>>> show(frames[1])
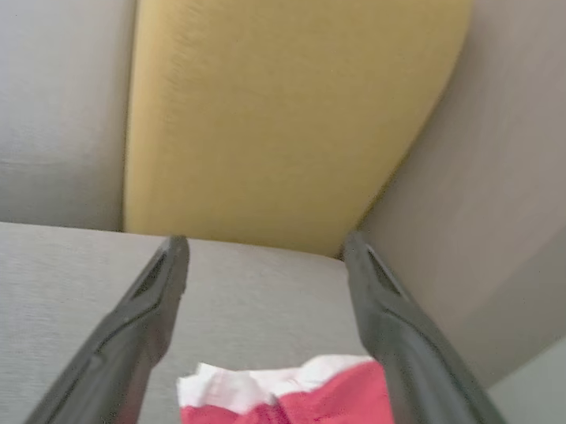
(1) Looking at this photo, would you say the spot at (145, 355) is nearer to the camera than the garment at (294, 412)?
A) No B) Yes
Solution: B
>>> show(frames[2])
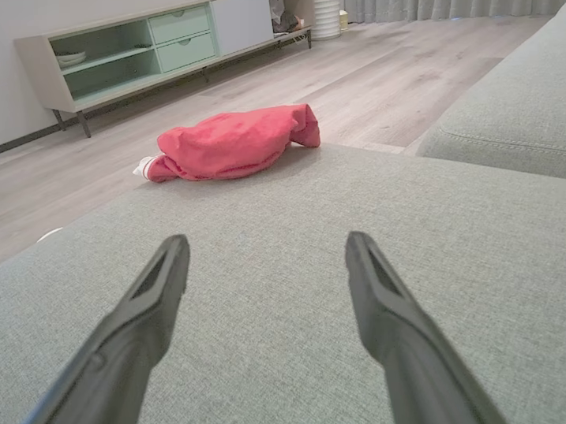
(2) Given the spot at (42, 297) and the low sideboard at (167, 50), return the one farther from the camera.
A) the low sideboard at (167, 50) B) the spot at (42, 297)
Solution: A
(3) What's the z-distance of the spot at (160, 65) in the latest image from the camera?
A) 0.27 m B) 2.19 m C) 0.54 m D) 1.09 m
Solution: B
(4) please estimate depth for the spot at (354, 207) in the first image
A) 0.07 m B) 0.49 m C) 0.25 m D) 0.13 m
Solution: B
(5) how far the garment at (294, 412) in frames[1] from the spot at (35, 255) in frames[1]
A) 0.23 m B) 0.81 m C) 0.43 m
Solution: A
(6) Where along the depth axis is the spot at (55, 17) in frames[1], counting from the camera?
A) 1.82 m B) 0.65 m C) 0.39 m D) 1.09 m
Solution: B
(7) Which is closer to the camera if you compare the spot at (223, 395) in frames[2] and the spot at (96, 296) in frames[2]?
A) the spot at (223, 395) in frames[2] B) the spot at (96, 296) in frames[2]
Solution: A
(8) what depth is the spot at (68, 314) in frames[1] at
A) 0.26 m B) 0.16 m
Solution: A
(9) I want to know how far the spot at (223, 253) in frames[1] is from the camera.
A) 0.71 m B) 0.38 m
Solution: B
